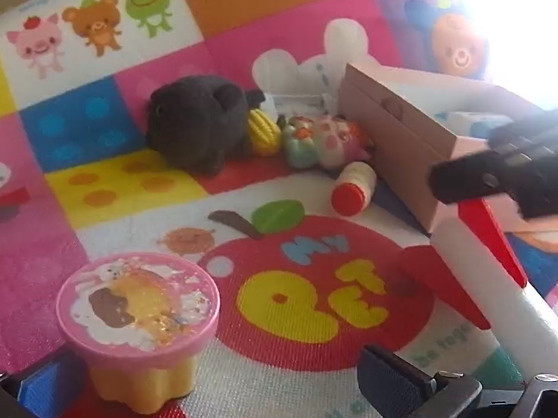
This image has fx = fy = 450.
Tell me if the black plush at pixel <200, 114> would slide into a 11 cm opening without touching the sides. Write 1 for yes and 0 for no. 1
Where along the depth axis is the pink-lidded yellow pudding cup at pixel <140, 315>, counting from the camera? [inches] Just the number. 5.6
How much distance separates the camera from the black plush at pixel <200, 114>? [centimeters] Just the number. 30.2
